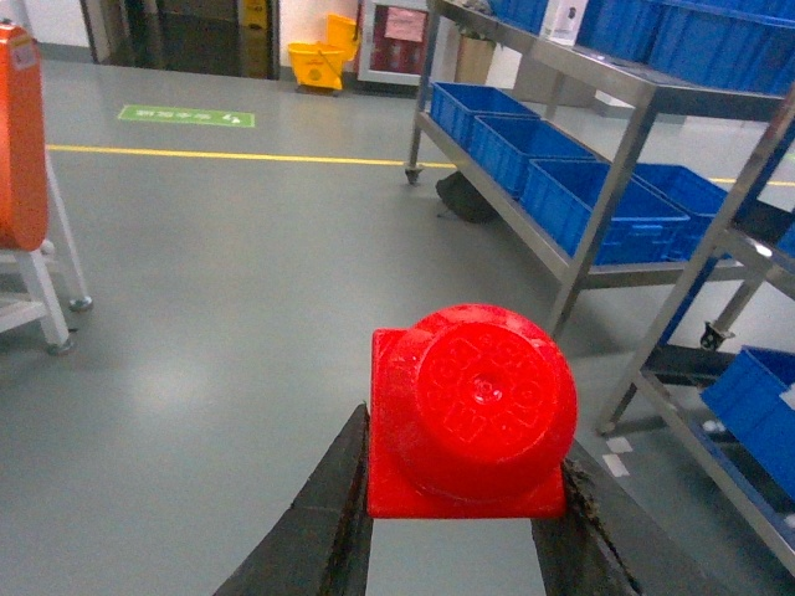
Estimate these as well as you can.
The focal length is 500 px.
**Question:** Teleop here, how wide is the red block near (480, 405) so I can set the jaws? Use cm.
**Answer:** 3.2 centimeters

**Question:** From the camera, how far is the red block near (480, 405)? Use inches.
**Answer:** 2.7 inches

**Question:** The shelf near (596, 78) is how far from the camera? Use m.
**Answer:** 1.302 meters

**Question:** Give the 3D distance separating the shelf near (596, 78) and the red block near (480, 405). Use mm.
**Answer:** 1470 millimeters

